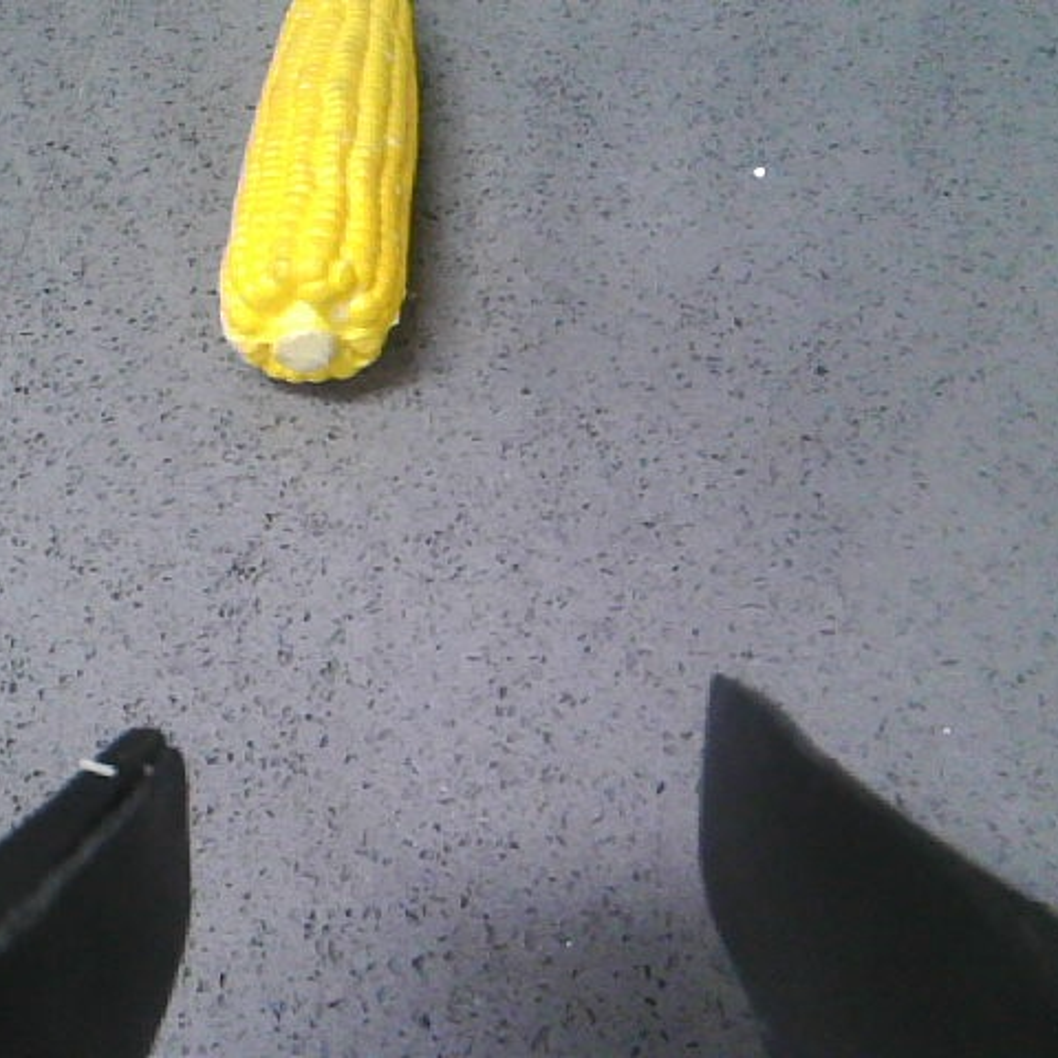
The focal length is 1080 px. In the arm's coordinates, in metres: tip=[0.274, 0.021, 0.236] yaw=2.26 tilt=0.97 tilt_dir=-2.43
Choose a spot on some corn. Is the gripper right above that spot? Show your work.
Corn: at (320, 221)
Going straight down, the gripper lands at: (478, 1017)
Gap right in the image ≈ -0.033 m
Gap up in the image ≈ 0.172 m
Image right, in the arm's axes = (cos(yaw), sin(yaw)) = (cos(2.26), sin(2.26)) = (-0.636, 0.772)
Image up, in the arm's axes = (-sin(yaw), cos(yaw)) = (-0.772, -0.636)
Move = gap right · image right + gap up · image up = -0.033 · (-0.636, 0.772) + 0.172 · (-0.772, -0.636) = (-0.112, -0.135) m
Target = tip + move = (0.274, 0.021) + (-0.112, -0.135) = (0.162, -0.114) m
Distance to move = √((-0.112)² + (-0.135)²) = 0.175 m
Lined up (within 0.02 m)? 0.175 ≥ 0.02, so no
